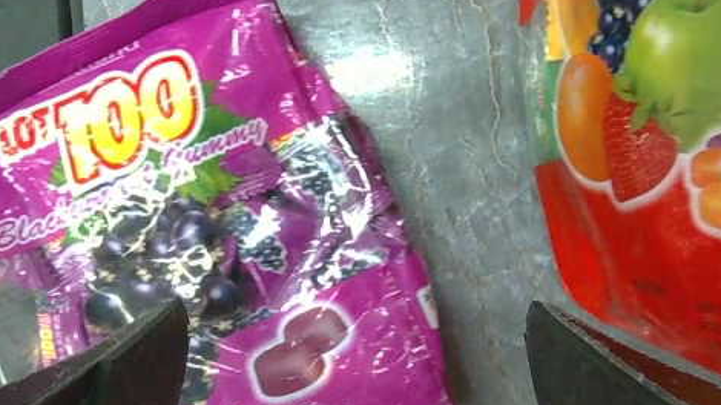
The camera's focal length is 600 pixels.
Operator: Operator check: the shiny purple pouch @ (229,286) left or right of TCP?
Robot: Left
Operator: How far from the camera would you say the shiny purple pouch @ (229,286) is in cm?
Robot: Around 18.6 centimetres
